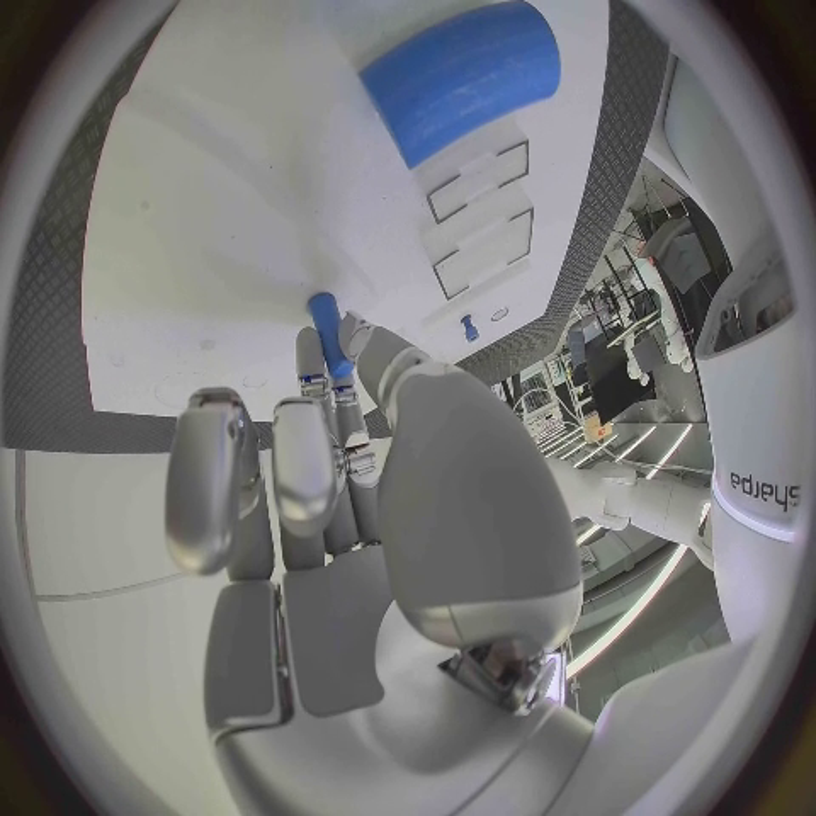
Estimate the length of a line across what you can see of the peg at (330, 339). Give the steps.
Physical span ~ 4.7 cm
Edge pixels: (319, 293), (341, 378)
Span in pixels = sqrt((341 - 319)**2 + (378 - 293)**2) = 88 px
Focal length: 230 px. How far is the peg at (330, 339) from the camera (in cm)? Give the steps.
Depth = focal length * physical span / span in pixels = 230 * 4.7 / 88 = 12.3 cm
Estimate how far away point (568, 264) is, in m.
0.20
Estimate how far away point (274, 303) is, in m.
0.12
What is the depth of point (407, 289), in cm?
16.0
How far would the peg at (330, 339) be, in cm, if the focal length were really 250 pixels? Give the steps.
Depth = focal length * physical span / span in pixels = 250 * 4.7 / 88 = 13.4 cm
